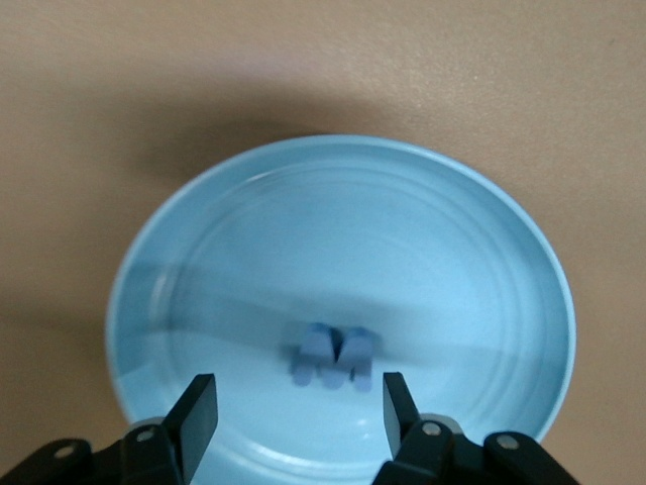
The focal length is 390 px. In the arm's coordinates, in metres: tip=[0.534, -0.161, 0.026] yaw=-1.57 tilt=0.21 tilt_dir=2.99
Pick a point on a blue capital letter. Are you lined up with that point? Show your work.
Blue capital letter: pixel (330, 357)
Going straight down, the gripper lands at: (302, 362)
Error right in the image ≈ 0.012 m
Error up in the image ≈ 0.002 m
Image right, in the arm's axes = (cos(yaw), sin(yaw)) = (cos(-1.57), sin(-1.57)) = (0.001, -1.000)
Image up, in the arm's axes = (-sin(yaw), cos(yaw)) = (1.000, 0.001)
Move = error right × image right + error up × image up = 0.012 × (0.001, -1.000) + 0.002 × (1.000, 0.001) = (0.002, -0.012) m
Target = tip + move = (0.534, -0.161) + (0.002, -0.012) = (0.536, -0.173) m
Distance to move = √(0.002² + (-0.012)²) = 0.012 m
Lined up (within 0.02 m)? 0.012 < 0.02, so yes
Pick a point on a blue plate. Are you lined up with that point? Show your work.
Blue plate: pixel (474, 262)
Going straight down, the gripper lands at: (302, 362)
Error right in the image ≈ 0.075 m
Error up in the image ≈ 0.047 m
Image right, in the arm's axes = (cos(yaw), sin(yaw)) = (cos(-1.57), sin(-1.57)) = (0.001, -1.000)
Image up, in the arm's axes = (-sin(yaw), cos(yaw)) = (1.000, 0.001)
Move = error right × image right + error up × image up = 0.075 × (0.001, -1.000) + 0.047 × (1.000, 0.001) = (0.047, -0.075) m
Target = tip + move = (0.534, -0.161) + (0.047, -0.075) = (0.581, -0.236) m
Distance to move = √(0.047² + (-0.075)²) = 0.089 m
Lined up (within 0.02 m)? 0.089 ≥ 0.02, so no
